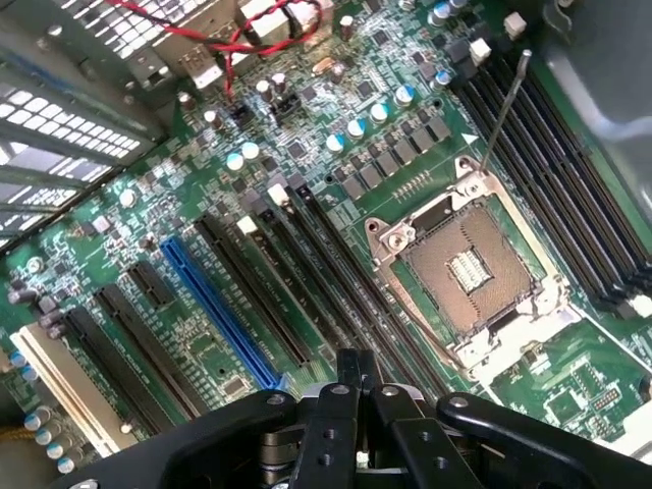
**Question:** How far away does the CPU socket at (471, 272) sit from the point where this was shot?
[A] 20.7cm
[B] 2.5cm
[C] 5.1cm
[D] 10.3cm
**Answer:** [A] 20.7cm

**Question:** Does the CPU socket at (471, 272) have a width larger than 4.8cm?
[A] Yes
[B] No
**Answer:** [A] Yes

